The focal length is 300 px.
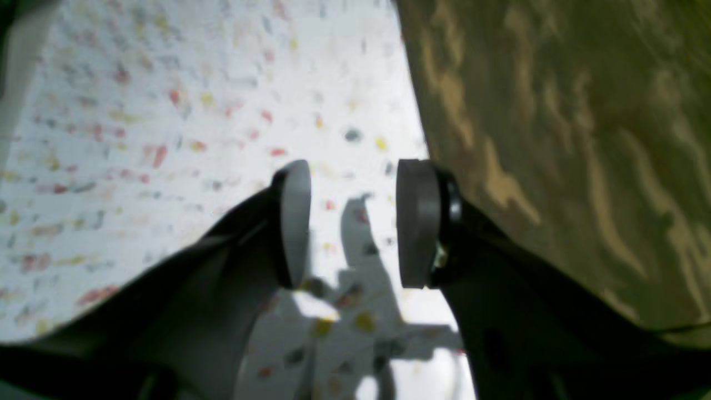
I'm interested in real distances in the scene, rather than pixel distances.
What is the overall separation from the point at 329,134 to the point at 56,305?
0.22 metres

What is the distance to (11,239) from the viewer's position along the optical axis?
21.6cm

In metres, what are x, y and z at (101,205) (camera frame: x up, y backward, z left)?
(-0.002, -0.221, 0.192)

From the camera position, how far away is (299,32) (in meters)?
0.27

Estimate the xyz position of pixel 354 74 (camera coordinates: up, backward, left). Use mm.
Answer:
(104, -245, 6)

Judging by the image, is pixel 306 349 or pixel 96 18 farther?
pixel 96 18

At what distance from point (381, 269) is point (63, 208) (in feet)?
0.79

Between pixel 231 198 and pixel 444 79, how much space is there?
0.18 m

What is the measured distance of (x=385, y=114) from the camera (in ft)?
0.75

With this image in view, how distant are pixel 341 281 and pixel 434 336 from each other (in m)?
0.06

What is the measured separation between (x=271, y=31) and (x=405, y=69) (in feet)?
0.42

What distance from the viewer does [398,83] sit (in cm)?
23.7

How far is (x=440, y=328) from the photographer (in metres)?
0.18

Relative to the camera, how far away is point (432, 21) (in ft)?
0.84

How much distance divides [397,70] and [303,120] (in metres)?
0.09

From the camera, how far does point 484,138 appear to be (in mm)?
217

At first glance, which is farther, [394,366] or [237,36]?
[237,36]

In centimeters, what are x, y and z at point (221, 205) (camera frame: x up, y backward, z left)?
(-0.2, -21.4, 9.9)

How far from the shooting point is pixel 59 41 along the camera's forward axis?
0.29 metres

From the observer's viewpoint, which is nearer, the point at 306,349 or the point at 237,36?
the point at 306,349

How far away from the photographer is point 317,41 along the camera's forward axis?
0.859 ft
